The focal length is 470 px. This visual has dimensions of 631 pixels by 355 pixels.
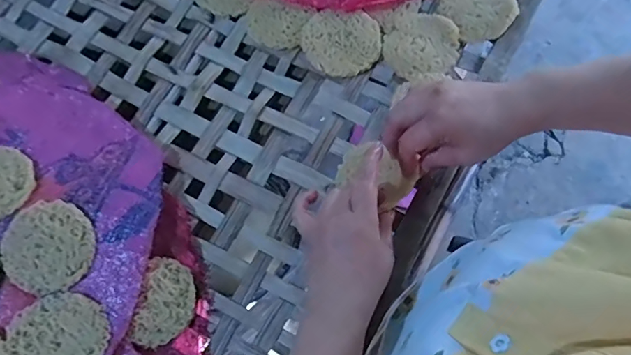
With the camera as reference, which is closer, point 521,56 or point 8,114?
point 8,114

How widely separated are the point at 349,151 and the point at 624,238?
269 millimetres

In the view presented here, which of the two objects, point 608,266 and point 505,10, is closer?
point 608,266

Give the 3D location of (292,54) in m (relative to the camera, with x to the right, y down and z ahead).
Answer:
(-0.023, -0.129, 0.516)

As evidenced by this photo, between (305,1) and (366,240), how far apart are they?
11.59 inches

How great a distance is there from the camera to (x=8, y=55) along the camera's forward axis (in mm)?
569

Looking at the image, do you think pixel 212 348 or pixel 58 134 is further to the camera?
pixel 58 134

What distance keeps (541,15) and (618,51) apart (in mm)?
272

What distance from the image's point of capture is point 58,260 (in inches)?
17.38

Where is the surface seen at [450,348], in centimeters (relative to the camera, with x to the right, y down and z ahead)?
(8.3, 10.5, 27.8)

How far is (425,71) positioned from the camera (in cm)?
48.5

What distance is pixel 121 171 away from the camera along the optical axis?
1.567ft

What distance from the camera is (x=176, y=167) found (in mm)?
491

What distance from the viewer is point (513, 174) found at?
1.355 metres

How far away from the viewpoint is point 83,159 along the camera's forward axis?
1.594 feet

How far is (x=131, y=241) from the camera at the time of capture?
17.61 inches

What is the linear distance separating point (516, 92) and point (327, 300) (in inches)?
8.82

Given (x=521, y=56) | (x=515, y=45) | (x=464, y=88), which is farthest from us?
(x=521, y=56)

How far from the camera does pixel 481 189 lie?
136.8 centimetres

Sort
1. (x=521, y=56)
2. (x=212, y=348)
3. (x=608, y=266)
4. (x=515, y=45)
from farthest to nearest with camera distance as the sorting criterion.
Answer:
(x=521, y=56), (x=515, y=45), (x=212, y=348), (x=608, y=266)

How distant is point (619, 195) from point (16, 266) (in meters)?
1.406

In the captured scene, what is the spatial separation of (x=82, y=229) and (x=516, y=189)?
119.7 cm

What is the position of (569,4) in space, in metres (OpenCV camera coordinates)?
(0.825, -0.560, 1.506)
